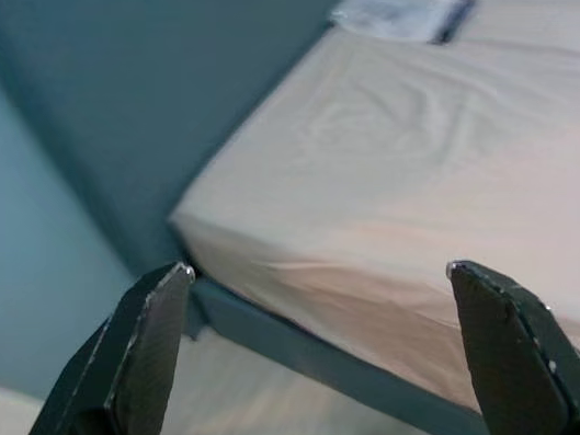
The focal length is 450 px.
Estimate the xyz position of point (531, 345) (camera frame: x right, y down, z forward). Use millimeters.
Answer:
(41, 22, 75)

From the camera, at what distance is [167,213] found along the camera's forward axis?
0.791 meters

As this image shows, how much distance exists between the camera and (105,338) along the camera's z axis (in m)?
0.076

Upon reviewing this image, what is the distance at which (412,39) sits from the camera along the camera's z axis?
0.954m

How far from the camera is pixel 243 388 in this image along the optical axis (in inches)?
34.10

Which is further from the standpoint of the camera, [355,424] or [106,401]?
[355,424]

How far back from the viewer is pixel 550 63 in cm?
81.5

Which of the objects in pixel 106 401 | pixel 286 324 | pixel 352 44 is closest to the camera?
pixel 106 401

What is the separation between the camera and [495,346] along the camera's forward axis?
0.287 feet

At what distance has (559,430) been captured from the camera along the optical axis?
0.218 feet

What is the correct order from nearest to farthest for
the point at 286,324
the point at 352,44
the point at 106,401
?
the point at 106,401, the point at 286,324, the point at 352,44

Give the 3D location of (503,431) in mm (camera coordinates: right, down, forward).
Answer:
(41, 41, 83)

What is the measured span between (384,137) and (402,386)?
1.399ft

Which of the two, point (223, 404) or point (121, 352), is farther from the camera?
point (223, 404)

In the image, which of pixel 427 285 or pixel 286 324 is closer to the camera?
pixel 427 285

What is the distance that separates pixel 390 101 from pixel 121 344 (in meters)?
0.825

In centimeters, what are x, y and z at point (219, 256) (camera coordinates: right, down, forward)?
(-12.4, 7.0, 78.3)

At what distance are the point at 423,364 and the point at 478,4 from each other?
0.813 m

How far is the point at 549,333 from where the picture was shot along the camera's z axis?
0.076 m

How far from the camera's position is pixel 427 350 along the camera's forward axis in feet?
1.969

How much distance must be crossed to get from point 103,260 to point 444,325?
59.8 cm

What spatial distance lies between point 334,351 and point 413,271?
10.54 inches

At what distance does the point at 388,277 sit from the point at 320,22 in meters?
0.678
